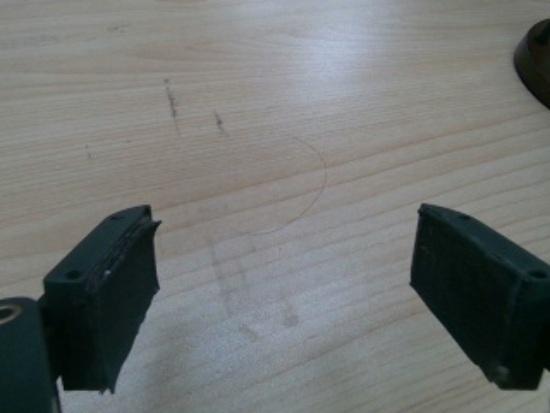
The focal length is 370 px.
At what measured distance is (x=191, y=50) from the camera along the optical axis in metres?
0.21

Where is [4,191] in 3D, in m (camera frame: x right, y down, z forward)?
(-0.115, -0.006, 0.150)

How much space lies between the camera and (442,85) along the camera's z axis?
22.5 centimetres

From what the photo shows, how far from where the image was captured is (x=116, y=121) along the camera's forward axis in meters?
0.18

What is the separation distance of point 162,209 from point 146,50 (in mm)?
108

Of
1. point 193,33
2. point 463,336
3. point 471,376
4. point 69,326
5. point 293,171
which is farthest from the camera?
point 193,33

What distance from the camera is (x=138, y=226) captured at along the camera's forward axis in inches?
3.35

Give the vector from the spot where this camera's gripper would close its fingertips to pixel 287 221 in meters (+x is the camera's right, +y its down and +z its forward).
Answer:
(0.004, -0.001, 0.047)

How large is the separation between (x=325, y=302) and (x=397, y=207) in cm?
5.8

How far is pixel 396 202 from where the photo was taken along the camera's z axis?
0.17 meters

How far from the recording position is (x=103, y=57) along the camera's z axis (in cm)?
20.1

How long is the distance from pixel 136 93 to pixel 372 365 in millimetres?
166

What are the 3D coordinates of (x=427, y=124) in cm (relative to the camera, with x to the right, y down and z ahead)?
(8.1, -4.4, 20.5)

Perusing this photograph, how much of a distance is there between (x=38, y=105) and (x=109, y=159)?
0.170 ft

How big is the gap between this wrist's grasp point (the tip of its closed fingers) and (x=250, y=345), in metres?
0.05

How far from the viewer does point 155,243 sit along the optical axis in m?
0.15

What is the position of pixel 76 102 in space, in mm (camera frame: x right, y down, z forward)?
(-101, -53, 181)

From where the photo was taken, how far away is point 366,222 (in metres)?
0.17

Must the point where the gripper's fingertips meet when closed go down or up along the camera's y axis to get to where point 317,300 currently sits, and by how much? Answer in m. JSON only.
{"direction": "down", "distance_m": 0.028}

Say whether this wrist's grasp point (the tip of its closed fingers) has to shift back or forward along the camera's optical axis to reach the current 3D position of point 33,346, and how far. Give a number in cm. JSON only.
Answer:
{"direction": "back", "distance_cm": 6.2}

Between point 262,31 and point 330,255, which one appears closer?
point 330,255

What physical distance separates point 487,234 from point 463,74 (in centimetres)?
18.5

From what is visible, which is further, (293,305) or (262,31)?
(262,31)

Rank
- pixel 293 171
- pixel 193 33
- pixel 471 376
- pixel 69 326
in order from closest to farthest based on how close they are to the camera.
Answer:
pixel 69 326, pixel 471 376, pixel 293 171, pixel 193 33

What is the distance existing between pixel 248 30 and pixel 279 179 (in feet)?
0.38

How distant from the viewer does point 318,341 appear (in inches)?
5.32
